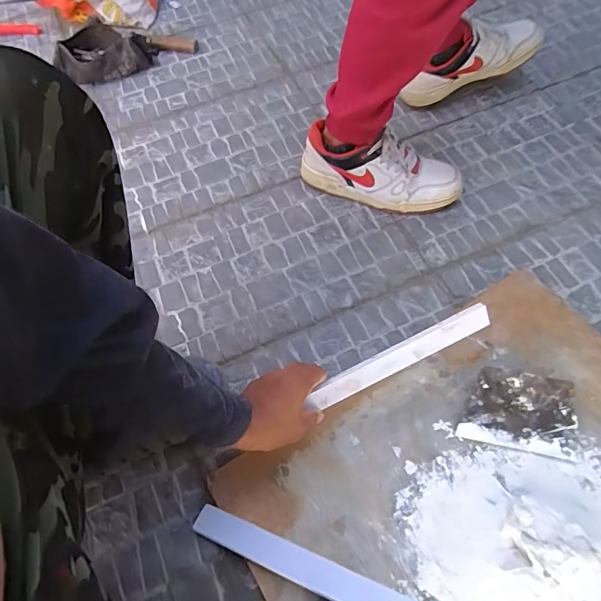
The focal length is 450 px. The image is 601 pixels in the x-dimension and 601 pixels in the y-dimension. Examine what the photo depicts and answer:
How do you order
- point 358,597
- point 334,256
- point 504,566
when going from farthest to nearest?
point 334,256 → point 504,566 → point 358,597

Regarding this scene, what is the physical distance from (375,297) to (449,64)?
1.727 feet

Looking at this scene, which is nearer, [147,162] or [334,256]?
[334,256]

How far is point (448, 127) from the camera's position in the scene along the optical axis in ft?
3.13

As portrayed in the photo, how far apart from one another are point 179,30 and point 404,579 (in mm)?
1376

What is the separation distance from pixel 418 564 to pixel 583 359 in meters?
0.38

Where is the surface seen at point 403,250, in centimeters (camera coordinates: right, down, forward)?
(18.0, -8.7, 77.8)

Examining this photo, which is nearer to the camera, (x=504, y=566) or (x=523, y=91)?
(x=504, y=566)

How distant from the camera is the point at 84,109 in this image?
385 mm

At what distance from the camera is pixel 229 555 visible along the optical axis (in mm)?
556

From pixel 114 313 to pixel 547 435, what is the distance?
555 mm

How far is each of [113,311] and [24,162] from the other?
13.6cm

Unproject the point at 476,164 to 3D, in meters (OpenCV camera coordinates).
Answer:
(0.350, -0.271, 0.888)

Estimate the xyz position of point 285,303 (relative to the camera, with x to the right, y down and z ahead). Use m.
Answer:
(-0.025, 0.005, 0.736)

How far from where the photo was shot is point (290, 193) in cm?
87.2

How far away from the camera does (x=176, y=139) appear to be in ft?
3.21

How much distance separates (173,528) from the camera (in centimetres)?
57.7

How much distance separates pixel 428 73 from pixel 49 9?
1.09m

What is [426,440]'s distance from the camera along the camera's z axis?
607 millimetres

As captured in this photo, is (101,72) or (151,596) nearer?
(151,596)

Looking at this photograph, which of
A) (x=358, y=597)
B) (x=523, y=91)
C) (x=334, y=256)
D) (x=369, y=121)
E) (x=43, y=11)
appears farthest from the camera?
(x=43, y=11)

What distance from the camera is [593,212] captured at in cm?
80.9

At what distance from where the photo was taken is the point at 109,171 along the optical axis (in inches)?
17.03
